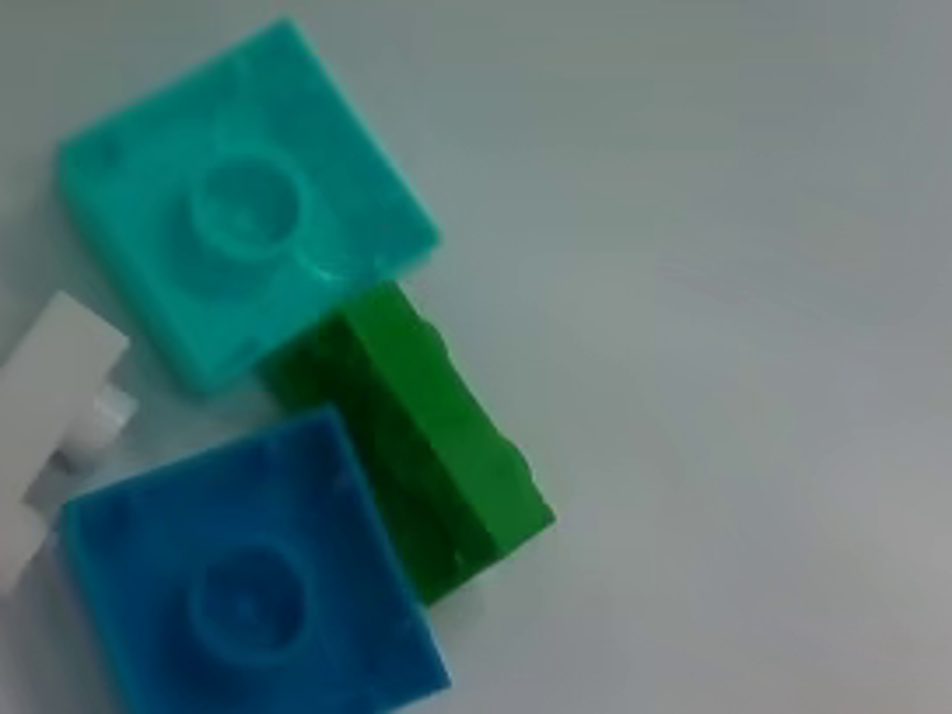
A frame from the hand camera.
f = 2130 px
**Question:** Could you tell me whether one of the blocks would fit into a gap 2.7 in wide? (Y/N)
**Answer:** Y.

